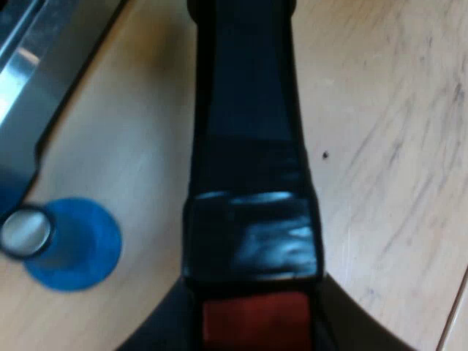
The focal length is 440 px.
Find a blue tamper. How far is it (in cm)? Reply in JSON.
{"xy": [67, 239], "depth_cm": 19.2}
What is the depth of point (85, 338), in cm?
23.6
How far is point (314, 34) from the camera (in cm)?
28.3
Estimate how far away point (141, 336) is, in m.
0.08
